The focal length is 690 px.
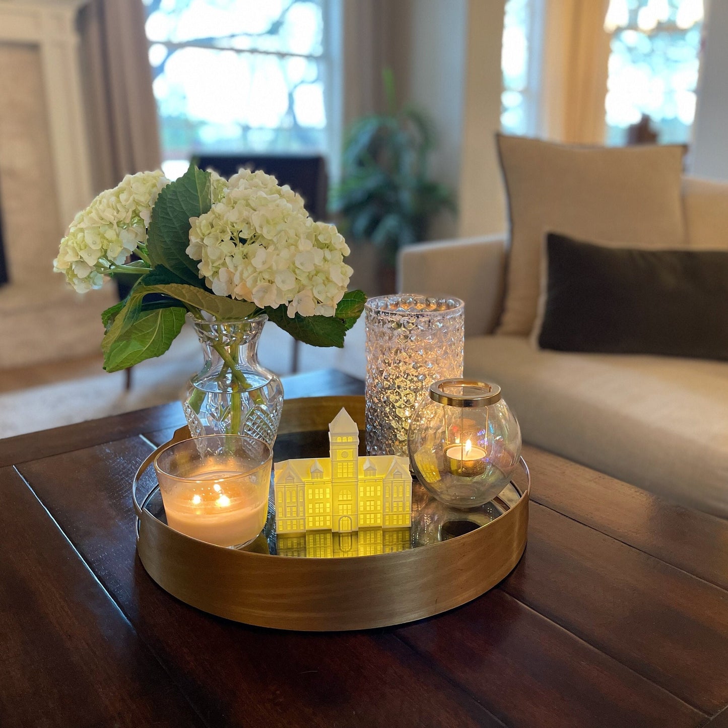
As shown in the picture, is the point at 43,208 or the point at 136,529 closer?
the point at 136,529

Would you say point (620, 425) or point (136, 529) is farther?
point (620, 425)

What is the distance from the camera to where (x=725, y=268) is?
172cm

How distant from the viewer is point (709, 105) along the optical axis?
3.31 meters

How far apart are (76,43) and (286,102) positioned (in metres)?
1.27

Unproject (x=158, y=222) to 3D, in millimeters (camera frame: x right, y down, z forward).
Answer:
(-238, -163, 798)

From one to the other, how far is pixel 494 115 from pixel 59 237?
2.59m

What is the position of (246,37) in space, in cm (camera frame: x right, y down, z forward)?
(-67, -186, 392)

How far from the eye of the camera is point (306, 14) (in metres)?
4.11

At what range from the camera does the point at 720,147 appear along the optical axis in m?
3.30

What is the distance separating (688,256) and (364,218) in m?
2.57

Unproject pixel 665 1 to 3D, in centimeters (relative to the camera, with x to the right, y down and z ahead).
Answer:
(217, -261, 496)

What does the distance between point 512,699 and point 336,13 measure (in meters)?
4.28

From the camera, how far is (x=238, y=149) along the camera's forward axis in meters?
4.05

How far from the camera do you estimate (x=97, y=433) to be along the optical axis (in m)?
1.22

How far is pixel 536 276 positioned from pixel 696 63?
3978 mm

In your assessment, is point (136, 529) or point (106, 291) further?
point (106, 291)

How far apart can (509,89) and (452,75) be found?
984 mm

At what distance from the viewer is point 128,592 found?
29.7 inches

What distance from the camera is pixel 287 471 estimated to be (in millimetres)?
789

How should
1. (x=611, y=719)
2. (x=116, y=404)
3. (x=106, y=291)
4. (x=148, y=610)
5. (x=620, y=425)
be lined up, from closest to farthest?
(x=611, y=719) → (x=148, y=610) → (x=620, y=425) → (x=116, y=404) → (x=106, y=291)

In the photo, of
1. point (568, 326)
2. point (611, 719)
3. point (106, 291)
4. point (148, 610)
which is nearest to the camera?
point (611, 719)

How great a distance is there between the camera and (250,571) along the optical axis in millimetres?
688
